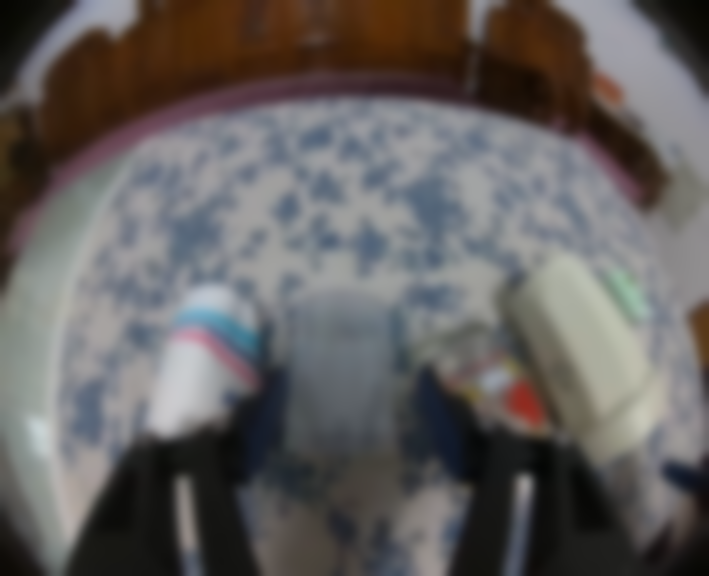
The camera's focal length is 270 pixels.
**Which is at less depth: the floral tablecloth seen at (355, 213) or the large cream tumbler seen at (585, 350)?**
large cream tumbler

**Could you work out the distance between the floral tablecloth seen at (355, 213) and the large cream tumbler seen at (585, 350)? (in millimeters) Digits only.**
209

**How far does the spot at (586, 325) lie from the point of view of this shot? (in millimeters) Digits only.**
118

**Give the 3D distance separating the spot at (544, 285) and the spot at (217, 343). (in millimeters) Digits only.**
193

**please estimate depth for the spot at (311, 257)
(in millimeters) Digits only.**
211

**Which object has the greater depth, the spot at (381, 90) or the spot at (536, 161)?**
spot at (381, 90)

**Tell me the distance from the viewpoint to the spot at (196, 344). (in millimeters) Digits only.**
116

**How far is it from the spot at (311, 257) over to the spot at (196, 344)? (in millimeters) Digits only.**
118

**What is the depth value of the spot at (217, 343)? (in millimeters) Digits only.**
124

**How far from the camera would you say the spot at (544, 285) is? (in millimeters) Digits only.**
143

